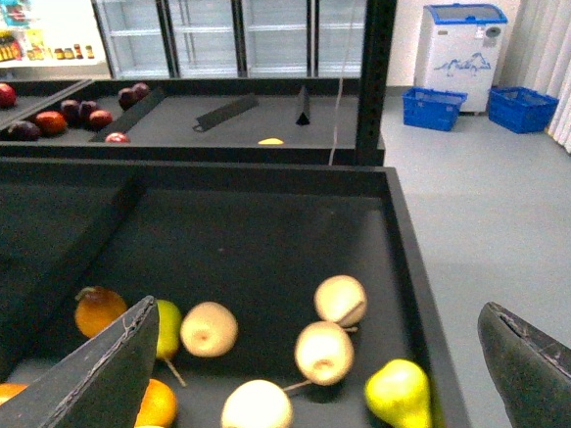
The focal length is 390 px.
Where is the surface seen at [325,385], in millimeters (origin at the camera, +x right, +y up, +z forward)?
(52, -221, 495)

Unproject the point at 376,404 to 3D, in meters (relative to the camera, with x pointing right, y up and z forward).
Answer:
(0.105, -0.220, 0.442)

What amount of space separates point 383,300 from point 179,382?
13.45 inches

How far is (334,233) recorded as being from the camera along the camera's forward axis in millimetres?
821

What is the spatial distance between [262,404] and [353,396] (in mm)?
130

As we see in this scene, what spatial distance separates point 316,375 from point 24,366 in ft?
1.423

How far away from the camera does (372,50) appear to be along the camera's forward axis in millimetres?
792

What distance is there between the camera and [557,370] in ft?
0.242

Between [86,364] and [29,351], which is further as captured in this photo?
[29,351]

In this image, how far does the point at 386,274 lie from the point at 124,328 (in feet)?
2.174

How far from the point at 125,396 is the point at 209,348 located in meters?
0.481

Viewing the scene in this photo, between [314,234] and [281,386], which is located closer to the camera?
[281,386]

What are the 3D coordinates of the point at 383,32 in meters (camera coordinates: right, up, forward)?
(0.191, 0.354, 0.769)

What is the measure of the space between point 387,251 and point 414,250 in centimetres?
9.5

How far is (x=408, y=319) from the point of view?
23.03 inches

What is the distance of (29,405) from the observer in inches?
2.48

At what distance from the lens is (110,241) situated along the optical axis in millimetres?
830

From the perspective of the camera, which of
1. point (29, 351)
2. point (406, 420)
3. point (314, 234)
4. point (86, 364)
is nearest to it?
point (86, 364)

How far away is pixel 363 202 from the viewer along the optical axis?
0.922 m

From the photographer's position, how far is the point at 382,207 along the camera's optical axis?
904mm

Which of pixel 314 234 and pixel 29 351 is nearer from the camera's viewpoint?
pixel 29 351

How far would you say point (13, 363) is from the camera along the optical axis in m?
0.567

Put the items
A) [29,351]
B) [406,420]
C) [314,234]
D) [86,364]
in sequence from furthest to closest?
[314,234] > [29,351] > [406,420] > [86,364]
